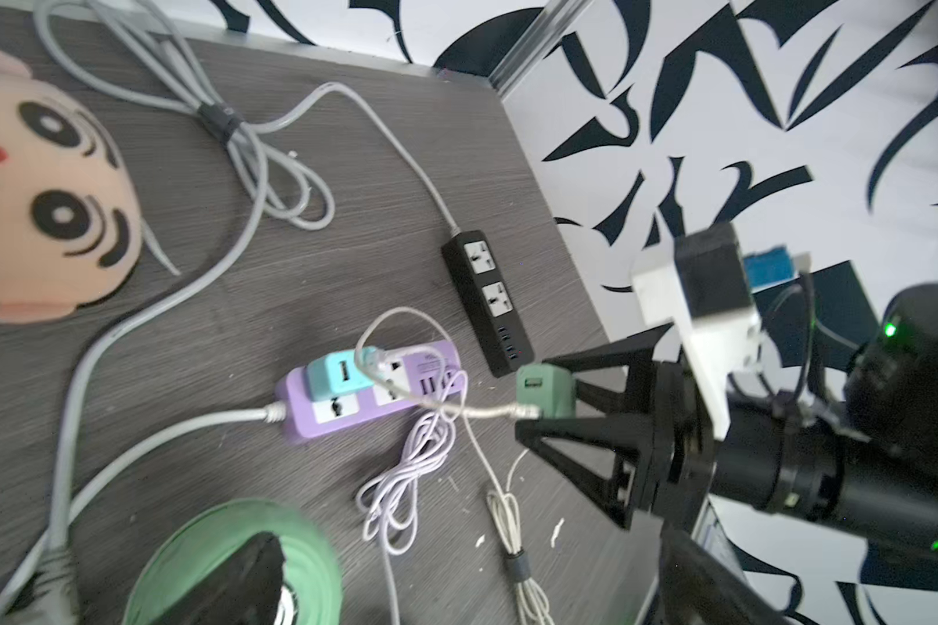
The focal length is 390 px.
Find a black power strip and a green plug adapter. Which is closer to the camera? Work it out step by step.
Black power strip: at (491, 302), depth ≈ 43.9 cm
Green plug adapter: at (545, 388), depth ≈ 23.6 cm
Comparison: 23.6 < 43.9
Closer: green plug adapter
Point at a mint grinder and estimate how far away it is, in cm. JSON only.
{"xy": [316, 584], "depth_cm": 17.9}
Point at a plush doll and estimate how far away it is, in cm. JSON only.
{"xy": [9, 181], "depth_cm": 17.2}
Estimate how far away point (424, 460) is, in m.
0.339
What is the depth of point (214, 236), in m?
0.301
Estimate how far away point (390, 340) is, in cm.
37.6
